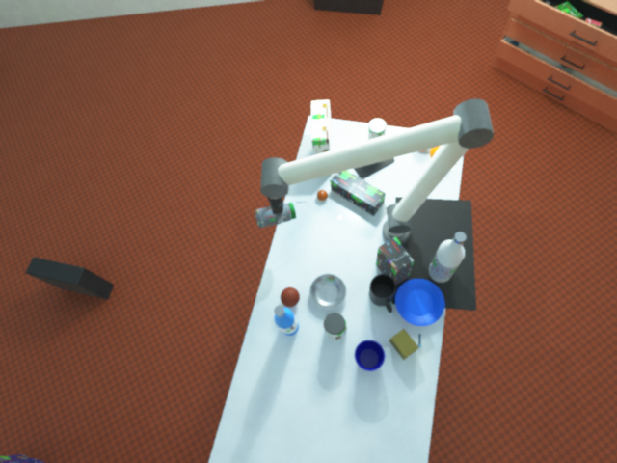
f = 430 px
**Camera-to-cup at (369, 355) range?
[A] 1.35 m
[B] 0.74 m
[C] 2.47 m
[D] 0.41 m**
A

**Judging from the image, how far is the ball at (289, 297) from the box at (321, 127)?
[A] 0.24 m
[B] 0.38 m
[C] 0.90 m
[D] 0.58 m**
D

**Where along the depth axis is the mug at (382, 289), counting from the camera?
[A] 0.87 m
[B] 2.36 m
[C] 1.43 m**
C

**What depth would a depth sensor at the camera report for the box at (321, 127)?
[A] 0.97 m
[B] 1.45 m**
B

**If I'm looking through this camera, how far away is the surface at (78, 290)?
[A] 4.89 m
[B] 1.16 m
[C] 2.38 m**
C

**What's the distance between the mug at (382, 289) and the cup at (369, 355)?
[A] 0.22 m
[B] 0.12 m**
A

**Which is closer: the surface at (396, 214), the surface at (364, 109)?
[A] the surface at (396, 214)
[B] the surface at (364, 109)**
A

